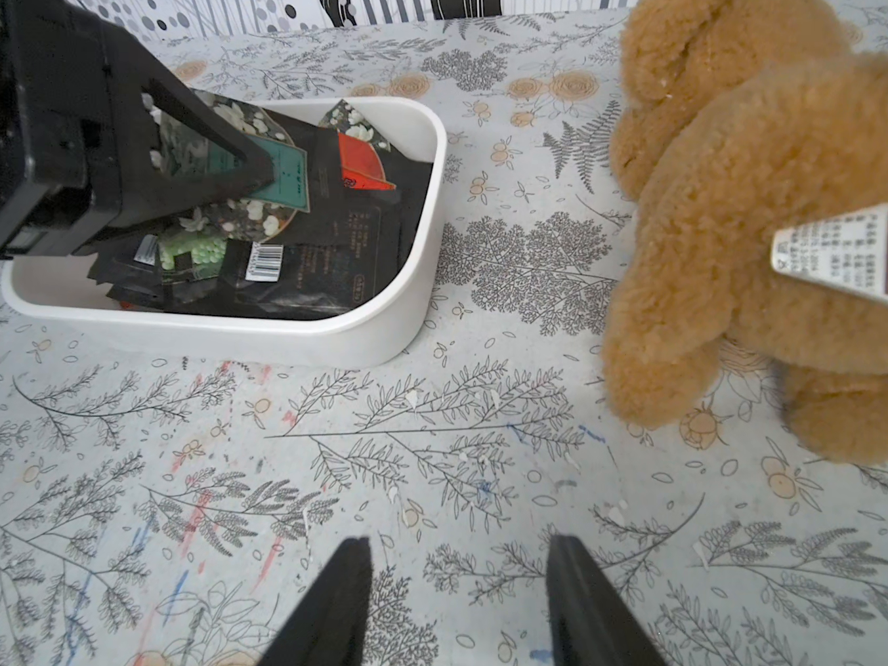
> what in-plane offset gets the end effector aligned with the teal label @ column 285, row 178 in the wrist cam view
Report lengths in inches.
3.7 inches left; 1.6 inches up.
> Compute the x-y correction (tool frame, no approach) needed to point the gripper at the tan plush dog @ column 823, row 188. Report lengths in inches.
3.9 inches right; 2.4 inches up.
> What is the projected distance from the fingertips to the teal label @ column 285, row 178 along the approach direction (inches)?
6.8 inches.
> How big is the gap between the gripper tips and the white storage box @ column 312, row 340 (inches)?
5.5 inches.
